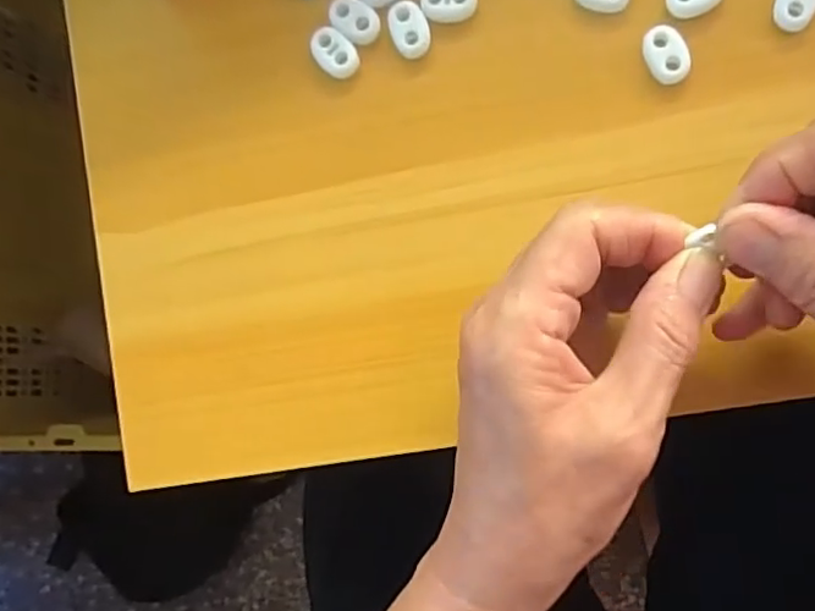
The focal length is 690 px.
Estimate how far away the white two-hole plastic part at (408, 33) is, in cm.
27.8
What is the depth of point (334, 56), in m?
0.280
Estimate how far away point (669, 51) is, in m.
0.266
